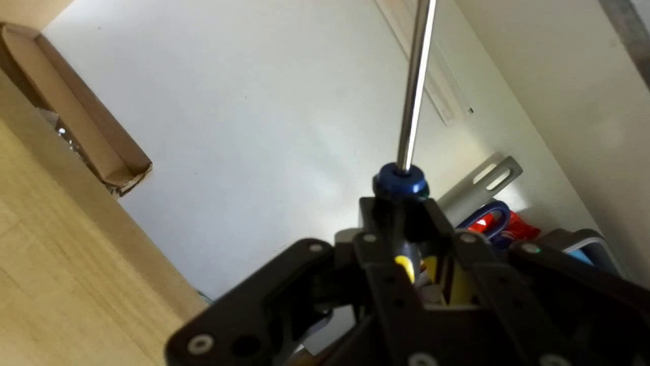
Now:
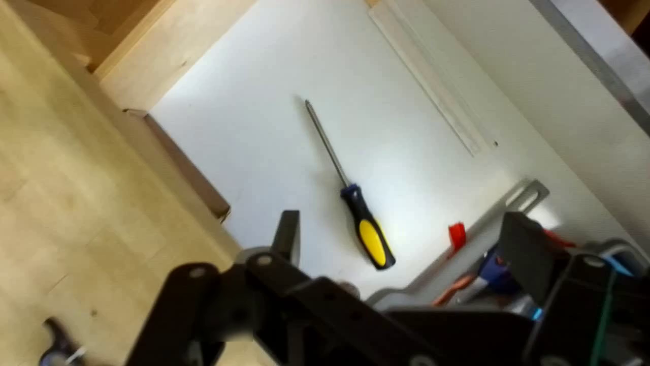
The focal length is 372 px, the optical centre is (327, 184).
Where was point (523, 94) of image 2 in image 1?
[511, 54]
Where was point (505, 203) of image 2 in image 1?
[472, 180]
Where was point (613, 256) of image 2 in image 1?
[581, 248]
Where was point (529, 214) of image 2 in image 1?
[497, 194]
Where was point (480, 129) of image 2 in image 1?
[455, 92]
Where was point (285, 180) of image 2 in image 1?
[222, 135]
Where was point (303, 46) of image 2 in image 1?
out of view
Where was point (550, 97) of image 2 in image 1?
[545, 59]
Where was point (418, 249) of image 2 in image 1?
hidden
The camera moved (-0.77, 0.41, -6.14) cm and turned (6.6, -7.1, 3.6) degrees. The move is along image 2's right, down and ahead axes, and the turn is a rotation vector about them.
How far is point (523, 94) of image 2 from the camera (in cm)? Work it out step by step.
Same point in image 1: (511, 54)
Lens distortion: small
Corrected for the turn = (511, 54) rotated by (-6.6, 7.1, -3.6) degrees = (557, 80)
Parallax in x = 557 − 523 = 34 px
Pixels from centre = 557 − 327 = 230 px
Depth = (focal length × move right − pixels from centre × move ahead) / parallax = (372 × (-0.77) − 230 × (-6.14)) / 34 = (-286.44 − (-1412.2)) / 34 = 1125.76 / 34 = 33.1 cm
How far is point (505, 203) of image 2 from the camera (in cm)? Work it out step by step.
Same point in image 1: (472, 180)
Lens distortion: small
Corrected for the turn = (472, 180) rotated by (-6.6, 7.1, -3.6) degrees = (530, 213)
Parallax in x = 530 − 505 = 25 px
Pixels from centre = 530 − 327 = 203 px
Depth = (focal length × move right − pixels from centre × move ahead) / parallax = (372 × (-0.77) − 203 × (-6.14)) / 25 = (-286.44 − (-1246.42)) / 25 = 959.98 / 25 = 38.4 cm
